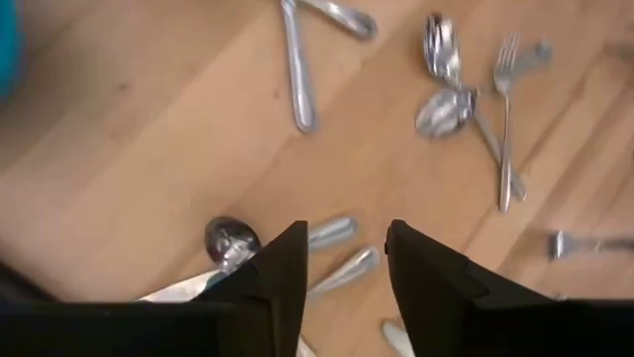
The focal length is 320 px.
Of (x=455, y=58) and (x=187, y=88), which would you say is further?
(x=455, y=58)

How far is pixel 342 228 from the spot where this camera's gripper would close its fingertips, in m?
0.176

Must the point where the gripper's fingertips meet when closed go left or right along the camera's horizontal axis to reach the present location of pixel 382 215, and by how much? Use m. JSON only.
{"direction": "right", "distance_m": 0.048}

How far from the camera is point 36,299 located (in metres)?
0.219

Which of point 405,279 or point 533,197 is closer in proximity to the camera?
point 405,279

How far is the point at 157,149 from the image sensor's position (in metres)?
0.251

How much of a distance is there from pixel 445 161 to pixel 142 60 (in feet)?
0.909

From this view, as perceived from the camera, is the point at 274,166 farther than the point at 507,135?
No

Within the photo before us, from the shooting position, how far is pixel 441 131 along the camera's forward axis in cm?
30.8

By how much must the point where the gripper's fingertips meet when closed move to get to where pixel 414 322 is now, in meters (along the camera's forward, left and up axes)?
(-0.025, -0.015, -0.018)

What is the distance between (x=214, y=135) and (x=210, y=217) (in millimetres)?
67

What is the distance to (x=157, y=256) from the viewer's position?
25.1cm

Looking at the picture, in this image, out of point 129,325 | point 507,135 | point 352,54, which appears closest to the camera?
point 129,325

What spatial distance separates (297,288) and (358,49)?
0.256 meters

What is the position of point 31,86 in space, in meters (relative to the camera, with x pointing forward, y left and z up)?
(0.231, 0.210, 0.069)

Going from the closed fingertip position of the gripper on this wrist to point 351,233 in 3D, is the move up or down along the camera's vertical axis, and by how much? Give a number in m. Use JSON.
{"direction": "down", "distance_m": 0.027}

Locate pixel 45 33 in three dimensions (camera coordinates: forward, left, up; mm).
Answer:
(233, 201, 109)

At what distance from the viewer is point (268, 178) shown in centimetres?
27.1

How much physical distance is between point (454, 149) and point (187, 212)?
0.819 ft

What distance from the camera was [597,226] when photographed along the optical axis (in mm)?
354

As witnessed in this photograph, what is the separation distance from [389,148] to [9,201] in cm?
29.9

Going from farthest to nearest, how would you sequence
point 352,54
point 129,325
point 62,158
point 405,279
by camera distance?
1. point 352,54
2. point 62,158
3. point 405,279
4. point 129,325

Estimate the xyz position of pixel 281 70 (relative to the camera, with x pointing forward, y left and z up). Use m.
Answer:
(0.273, 0.032, 0.094)

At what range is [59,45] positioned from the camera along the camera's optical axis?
235 millimetres

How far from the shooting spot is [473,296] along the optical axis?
0.194 feet

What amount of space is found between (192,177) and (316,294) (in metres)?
0.144

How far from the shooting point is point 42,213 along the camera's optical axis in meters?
0.233
